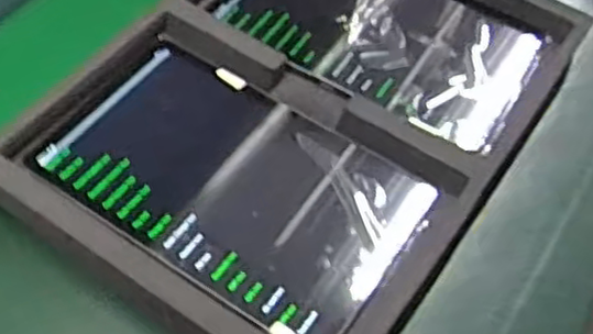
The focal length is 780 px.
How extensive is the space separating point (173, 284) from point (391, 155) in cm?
19.5

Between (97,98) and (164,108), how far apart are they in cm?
5.0

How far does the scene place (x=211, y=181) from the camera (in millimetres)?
551

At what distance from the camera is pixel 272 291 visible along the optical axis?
505 millimetres

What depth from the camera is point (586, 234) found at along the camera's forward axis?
59.1cm

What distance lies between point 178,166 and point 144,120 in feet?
0.155

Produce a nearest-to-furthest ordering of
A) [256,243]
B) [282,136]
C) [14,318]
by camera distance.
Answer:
[14,318] → [256,243] → [282,136]

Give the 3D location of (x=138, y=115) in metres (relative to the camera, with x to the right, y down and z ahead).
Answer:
(-0.118, -0.038, 0.573)

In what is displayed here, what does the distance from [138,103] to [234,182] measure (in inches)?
3.99

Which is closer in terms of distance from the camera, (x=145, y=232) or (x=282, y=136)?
(x=145, y=232)

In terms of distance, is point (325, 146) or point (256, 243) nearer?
point (256, 243)

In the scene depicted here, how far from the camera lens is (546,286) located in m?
0.558

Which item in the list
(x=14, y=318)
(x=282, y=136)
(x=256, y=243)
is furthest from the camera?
(x=282, y=136)

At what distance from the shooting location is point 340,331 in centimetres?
48.6

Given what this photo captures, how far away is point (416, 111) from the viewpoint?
24.10 inches

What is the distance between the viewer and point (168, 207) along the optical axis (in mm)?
535

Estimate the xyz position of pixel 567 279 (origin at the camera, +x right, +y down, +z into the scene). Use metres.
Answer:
(0.186, 0.079, 0.560)

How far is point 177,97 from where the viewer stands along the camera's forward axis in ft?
1.945

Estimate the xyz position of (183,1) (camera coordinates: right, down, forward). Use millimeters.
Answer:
(-95, -137, 644)

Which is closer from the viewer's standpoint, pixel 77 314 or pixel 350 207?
pixel 77 314

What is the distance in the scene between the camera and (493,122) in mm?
626

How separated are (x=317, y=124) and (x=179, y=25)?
5.52 inches

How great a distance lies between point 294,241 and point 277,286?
34mm
